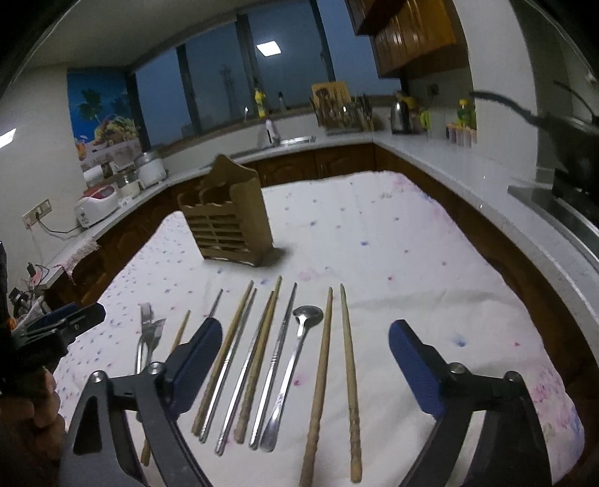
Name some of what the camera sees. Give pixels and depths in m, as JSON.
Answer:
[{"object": "steel spoon", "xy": [300, 337], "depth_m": 0.247}, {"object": "slatted wooden utensil holder", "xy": [228, 220], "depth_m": 0.346}]

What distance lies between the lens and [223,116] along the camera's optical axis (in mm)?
1762

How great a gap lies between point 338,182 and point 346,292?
43.6cm

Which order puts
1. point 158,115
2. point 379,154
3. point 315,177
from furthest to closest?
point 158,115 → point 315,177 → point 379,154

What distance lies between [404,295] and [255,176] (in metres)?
0.287

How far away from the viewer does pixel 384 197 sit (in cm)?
51.4

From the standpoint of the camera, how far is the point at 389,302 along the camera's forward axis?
0.860ft

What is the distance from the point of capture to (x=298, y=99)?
1.659 metres

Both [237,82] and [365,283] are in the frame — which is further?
[237,82]

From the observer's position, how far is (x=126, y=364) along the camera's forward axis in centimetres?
23.3

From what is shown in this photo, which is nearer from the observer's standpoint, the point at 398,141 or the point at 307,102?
the point at 398,141

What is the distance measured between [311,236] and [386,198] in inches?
8.71

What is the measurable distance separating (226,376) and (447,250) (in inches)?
13.87

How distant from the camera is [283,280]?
1.111 ft

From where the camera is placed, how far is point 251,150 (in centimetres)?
168.8

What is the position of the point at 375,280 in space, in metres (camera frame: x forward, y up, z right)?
(0.299, -0.031, 0.095)

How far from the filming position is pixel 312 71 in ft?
4.979

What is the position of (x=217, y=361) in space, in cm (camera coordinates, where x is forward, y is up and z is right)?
(23.4, -12.1, -10.0)
